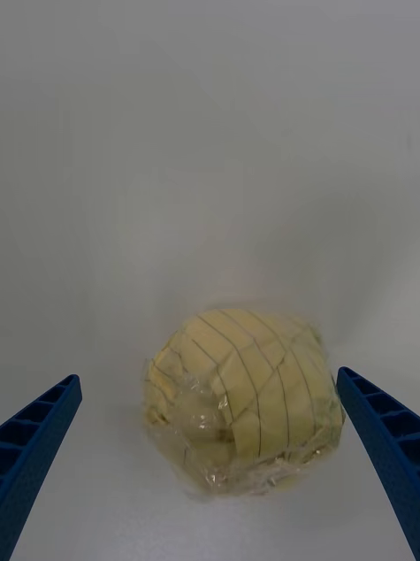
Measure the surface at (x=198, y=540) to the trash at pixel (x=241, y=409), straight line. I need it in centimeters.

10.9 cm

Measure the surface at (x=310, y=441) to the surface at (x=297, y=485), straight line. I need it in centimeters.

7.2 cm

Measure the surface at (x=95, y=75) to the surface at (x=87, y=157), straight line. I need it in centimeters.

3.3 cm

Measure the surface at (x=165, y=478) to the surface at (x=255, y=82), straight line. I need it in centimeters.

17.9 cm

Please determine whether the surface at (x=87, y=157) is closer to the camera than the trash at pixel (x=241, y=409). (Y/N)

N

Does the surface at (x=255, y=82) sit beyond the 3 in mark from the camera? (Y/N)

Y

